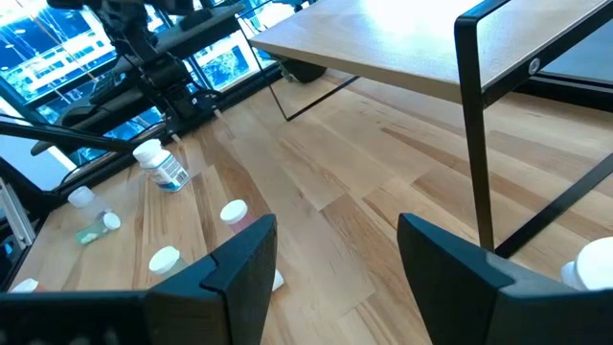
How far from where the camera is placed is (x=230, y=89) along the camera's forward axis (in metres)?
0.762

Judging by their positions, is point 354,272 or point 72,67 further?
point 72,67

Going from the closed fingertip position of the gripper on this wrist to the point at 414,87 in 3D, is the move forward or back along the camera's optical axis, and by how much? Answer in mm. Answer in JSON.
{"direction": "forward", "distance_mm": 74}

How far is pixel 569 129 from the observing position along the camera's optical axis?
30.0 centimetres

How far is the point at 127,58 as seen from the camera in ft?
1.900

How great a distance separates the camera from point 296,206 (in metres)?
0.367

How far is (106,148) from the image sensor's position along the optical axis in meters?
0.652

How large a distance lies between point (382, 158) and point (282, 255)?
165 mm

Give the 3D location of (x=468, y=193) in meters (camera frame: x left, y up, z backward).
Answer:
(-0.146, -0.019, -0.288)

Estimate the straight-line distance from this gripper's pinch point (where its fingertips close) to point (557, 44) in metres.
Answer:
0.149

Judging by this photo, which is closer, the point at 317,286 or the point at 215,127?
the point at 317,286

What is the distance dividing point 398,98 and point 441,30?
0.258m

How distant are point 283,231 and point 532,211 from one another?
0.762ft

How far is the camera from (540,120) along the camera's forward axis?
32.5 cm

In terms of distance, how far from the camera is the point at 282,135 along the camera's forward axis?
518 mm

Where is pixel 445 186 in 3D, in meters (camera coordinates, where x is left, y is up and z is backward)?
(-0.132, -0.013, -0.306)

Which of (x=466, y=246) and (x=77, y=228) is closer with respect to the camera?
(x=466, y=246)

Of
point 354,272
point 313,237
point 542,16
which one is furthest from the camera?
point 313,237

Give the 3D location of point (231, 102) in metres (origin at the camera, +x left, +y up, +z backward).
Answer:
(0.192, 0.167, -0.730)

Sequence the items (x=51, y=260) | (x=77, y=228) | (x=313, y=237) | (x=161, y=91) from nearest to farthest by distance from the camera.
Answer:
(x=313, y=237)
(x=51, y=260)
(x=77, y=228)
(x=161, y=91)

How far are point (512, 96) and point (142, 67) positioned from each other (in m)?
0.627

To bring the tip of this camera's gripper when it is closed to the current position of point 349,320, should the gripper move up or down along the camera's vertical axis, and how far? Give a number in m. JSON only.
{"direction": "down", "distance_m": 0.096}

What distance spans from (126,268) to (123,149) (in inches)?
14.54

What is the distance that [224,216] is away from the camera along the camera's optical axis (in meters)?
0.297

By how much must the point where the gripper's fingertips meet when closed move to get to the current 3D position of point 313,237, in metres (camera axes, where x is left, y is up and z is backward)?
(0.009, -0.048, -0.210)

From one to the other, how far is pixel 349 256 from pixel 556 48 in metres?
0.211

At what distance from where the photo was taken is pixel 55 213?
2.121 ft
